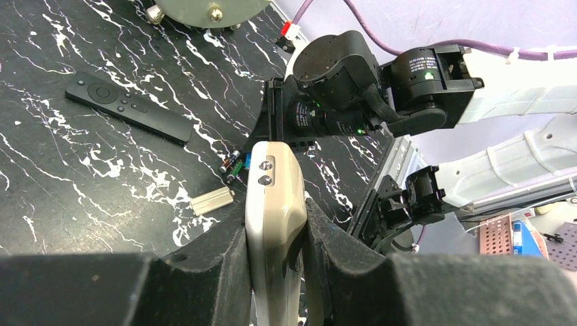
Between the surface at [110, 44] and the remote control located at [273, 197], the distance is 42.5 cm.
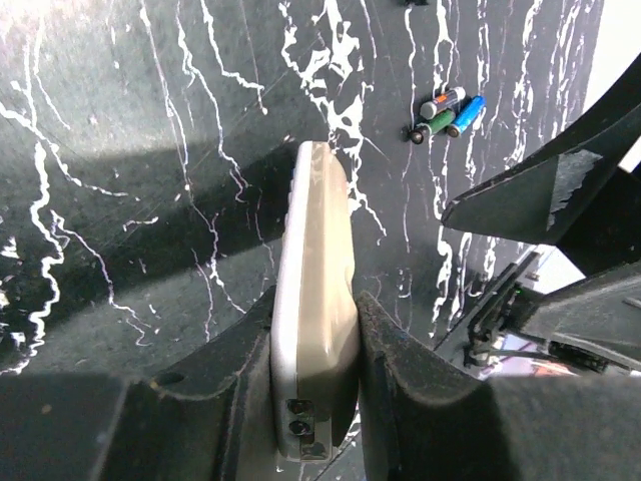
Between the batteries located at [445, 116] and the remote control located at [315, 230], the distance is 19.3 cm.
